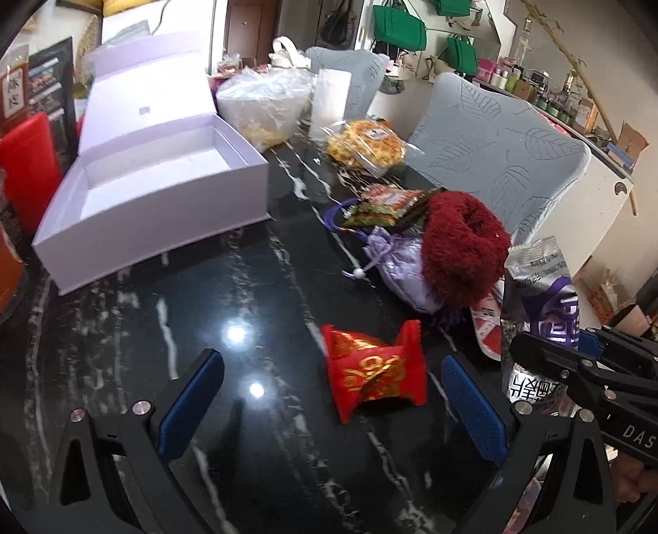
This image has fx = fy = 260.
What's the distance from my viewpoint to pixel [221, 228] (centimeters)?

21.9 centimeters.

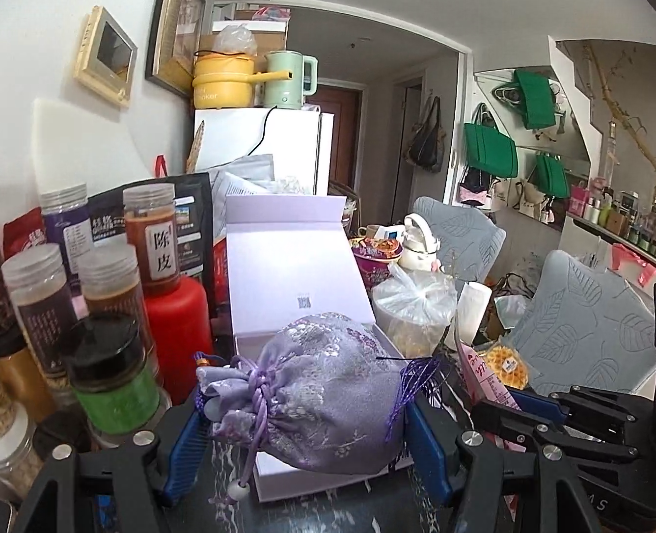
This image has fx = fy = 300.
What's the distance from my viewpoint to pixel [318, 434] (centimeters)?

7.8 centimeters.

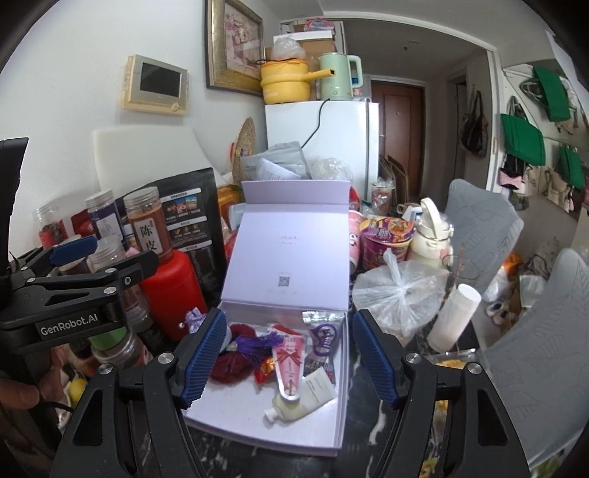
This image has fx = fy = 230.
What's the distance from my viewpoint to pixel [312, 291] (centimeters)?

37.3 centimeters.

